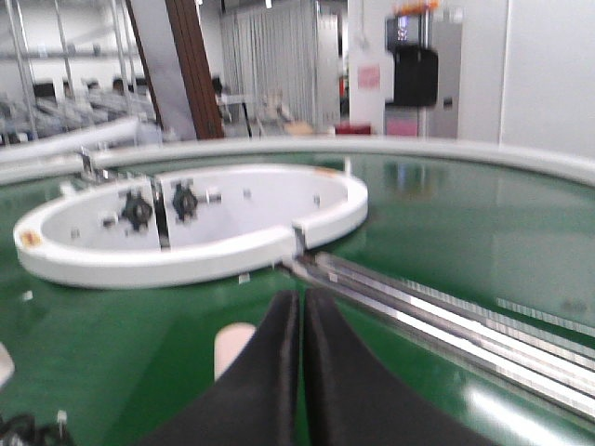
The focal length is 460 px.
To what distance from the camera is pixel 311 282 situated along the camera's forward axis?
2.005 feet

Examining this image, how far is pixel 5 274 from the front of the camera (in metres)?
0.681

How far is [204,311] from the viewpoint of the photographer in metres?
0.546

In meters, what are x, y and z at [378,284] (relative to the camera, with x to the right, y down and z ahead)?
(0.106, 0.101, 0.595)

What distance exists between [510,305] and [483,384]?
0.532ft

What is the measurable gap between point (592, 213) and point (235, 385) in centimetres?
92.5

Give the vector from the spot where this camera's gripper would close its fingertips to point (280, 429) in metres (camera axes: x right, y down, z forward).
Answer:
(-0.002, -0.001, -0.060)

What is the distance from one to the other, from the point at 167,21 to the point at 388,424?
7.014 feet

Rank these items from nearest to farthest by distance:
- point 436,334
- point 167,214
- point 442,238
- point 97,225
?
1. point 436,334
2. point 442,238
3. point 97,225
4. point 167,214

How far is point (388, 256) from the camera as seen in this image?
686 millimetres

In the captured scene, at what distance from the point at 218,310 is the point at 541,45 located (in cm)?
339.7

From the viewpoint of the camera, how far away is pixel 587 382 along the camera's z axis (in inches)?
15.54

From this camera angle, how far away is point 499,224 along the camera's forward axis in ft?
2.602

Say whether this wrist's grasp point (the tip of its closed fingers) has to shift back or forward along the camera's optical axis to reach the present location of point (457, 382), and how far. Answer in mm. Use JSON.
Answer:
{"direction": "forward", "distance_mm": 283}

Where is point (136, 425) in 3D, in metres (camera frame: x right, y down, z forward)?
(-0.131, 0.177, 0.374)

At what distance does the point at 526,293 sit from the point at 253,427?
0.575 meters

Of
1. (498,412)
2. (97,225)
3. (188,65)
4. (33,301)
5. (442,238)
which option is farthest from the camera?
(188,65)

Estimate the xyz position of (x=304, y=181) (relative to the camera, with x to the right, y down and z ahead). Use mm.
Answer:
(17, -63, 1099)

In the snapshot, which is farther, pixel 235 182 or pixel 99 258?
pixel 235 182

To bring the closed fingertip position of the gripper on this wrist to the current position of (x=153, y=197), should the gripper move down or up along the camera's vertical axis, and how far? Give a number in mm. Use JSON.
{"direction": "up", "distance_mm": 54}

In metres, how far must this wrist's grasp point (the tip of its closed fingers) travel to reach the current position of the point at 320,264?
0.549

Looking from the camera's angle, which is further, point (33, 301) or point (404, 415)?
point (33, 301)

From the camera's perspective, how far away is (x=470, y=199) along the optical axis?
37.40 inches

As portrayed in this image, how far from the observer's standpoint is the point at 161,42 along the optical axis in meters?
2.065

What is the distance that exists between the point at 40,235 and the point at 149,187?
0.358 meters

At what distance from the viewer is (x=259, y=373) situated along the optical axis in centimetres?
7.7
